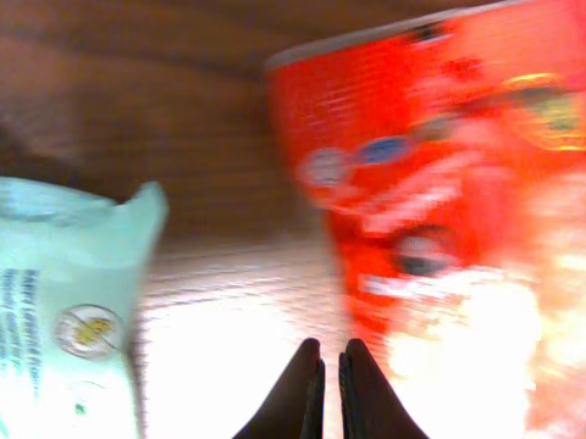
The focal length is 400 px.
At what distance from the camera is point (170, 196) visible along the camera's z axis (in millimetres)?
114

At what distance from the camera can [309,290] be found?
0.427ft

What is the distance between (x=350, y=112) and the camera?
102 mm

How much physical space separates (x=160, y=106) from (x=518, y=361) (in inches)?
5.06

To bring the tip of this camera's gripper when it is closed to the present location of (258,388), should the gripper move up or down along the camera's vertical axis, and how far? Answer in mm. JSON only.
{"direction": "down", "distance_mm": 23}

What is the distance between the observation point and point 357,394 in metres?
0.07

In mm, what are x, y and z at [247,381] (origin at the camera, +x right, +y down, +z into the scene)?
(-15, 53, 133)

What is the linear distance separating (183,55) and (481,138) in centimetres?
8.1

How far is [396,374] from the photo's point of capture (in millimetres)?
108

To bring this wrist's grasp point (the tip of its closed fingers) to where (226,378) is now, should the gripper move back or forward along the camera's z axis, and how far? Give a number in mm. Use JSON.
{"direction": "forward", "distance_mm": 36}

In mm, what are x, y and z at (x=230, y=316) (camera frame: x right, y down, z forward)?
(-19, 30, 126)

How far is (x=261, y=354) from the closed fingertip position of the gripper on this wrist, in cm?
4.2

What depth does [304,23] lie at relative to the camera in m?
0.11

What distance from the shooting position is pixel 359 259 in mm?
104

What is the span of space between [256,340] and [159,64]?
8.6cm

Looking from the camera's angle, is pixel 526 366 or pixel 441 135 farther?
pixel 526 366

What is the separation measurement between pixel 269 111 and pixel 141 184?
4.1 cm

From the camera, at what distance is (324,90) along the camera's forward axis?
0.10m

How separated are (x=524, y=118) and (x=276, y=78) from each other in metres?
0.07

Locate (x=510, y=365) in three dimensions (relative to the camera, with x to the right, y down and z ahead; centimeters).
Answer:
(6.7, 4.5, 11.6)

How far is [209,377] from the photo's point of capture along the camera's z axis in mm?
129

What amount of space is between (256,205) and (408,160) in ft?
0.15

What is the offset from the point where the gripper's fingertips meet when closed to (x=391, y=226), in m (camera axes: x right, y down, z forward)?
(0.018, -0.032, 0.006)

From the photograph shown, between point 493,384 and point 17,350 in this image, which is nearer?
point 17,350

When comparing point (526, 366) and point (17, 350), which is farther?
point (526, 366)
